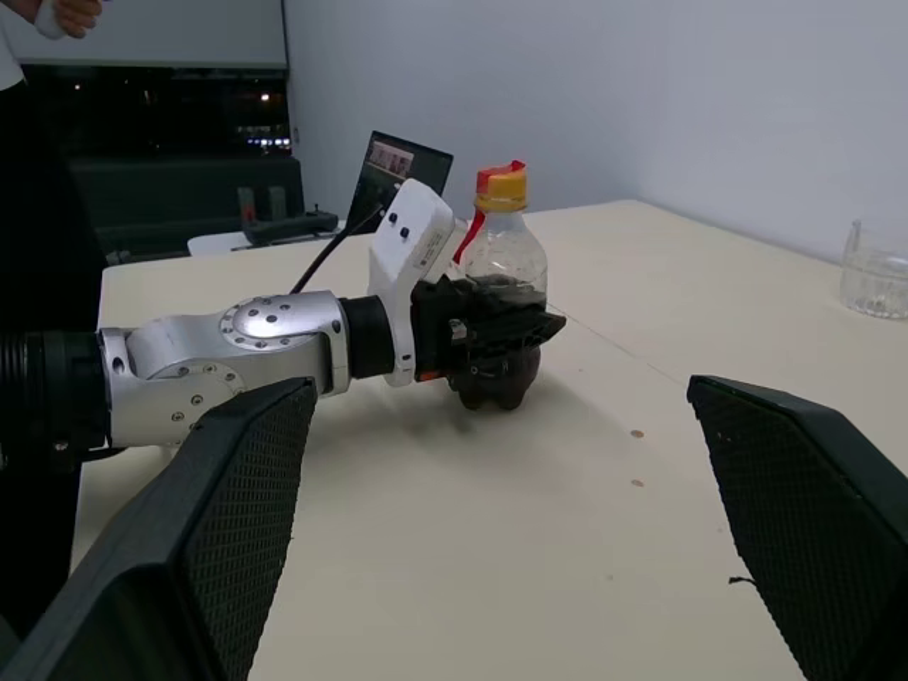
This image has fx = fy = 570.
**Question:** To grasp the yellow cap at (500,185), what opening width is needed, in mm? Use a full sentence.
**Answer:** The yellow cap at (500,185) is roughly 33 millimetres across.

